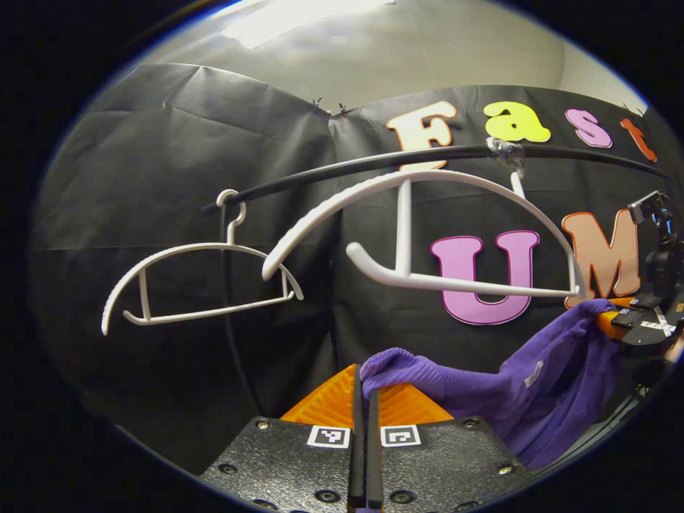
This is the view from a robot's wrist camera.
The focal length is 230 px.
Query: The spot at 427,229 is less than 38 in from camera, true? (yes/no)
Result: Yes
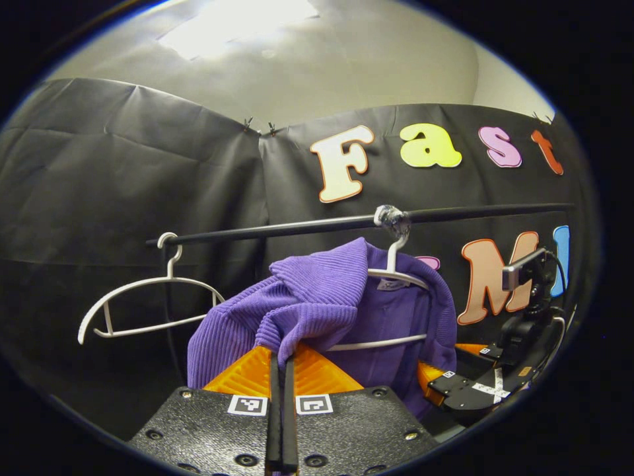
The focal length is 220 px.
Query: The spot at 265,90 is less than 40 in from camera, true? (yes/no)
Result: No
